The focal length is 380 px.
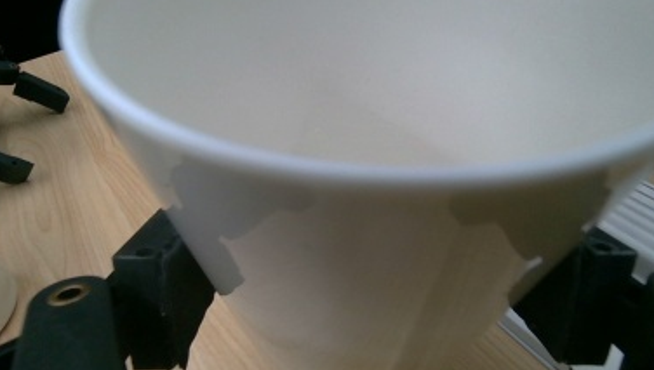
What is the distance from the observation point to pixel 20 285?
0.232m

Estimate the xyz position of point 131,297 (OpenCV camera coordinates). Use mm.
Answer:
(-35, 20, 67)

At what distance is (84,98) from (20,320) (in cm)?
22.7

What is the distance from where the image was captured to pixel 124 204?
27.4 cm

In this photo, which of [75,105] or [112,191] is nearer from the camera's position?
[112,191]

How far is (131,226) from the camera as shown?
0.261 meters

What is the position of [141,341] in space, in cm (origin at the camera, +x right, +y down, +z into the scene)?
(-3.4, 2.9, 6.9)

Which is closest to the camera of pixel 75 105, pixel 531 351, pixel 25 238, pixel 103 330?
pixel 103 330

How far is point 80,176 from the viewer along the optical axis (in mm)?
294

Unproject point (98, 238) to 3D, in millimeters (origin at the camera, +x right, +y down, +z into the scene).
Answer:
(-156, 37, 254)

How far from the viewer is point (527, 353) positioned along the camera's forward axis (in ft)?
0.658

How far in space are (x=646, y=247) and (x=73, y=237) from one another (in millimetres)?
361

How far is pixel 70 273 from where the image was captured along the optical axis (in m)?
0.238

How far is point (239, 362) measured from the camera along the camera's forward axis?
201 mm

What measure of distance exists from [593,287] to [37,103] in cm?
42.4

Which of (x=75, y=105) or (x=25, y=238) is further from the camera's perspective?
(x=75, y=105)

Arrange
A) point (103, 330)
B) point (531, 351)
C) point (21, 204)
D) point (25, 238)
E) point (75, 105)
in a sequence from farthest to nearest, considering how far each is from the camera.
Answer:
1. point (75, 105)
2. point (21, 204)
3. point (25, 238)
4. point (531, 351)
5. point (103, 330)

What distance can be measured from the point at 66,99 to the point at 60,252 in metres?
0.170

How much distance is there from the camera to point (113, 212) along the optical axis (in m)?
0.269

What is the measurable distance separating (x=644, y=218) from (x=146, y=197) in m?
0.332

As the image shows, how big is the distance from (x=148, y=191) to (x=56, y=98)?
15.5 cm

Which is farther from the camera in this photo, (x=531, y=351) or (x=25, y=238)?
(x=25, y=238)

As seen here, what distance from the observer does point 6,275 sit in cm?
21.9
